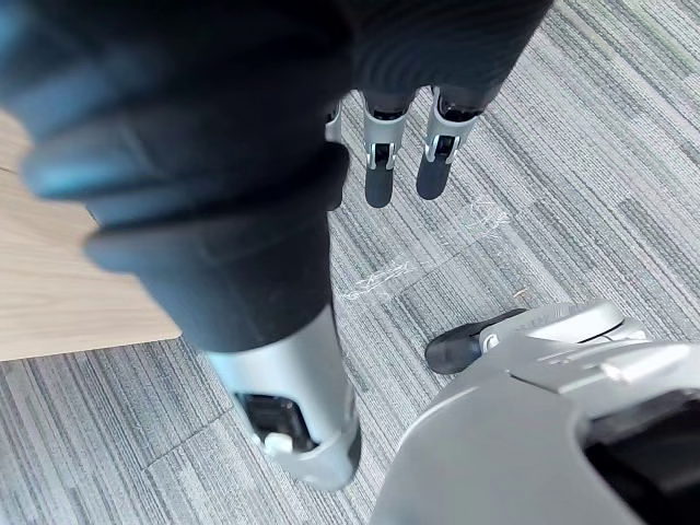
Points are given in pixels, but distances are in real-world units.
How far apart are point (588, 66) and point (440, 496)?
0.717m

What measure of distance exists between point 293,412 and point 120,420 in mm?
884

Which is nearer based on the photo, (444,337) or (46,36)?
(46,36)

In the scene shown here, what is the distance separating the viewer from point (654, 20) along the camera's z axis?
0.514 metres

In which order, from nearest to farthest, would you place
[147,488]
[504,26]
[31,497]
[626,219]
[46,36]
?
[46,36] → [504,26] → [626,219] → [147,488] → [31,497]

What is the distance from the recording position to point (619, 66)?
523 millimetres

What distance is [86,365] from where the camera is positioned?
0.781 meters

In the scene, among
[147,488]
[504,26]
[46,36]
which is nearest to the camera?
[46,36]

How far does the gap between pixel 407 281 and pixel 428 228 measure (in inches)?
3.98

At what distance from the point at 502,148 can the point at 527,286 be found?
235 millimetres

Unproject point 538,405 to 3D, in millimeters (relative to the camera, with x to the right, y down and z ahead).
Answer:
(48, 31, 80)

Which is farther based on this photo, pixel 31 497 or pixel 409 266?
pixel 31 497

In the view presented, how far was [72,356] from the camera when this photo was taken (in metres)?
0.796

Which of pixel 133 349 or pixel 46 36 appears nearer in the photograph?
pixel 46 36

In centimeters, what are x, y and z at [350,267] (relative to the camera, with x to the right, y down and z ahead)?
(1.9, -1.6, 61.8)

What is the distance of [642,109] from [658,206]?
6.14 inches

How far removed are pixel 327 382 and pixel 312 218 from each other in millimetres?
33

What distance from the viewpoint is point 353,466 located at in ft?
0.265

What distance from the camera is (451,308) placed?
0.564 meters

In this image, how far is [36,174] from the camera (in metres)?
0.047

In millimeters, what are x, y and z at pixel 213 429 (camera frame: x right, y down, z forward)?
(-257, 312, 676)

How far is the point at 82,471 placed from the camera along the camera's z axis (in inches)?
30.19

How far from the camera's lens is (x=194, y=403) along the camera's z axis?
693 millimetres
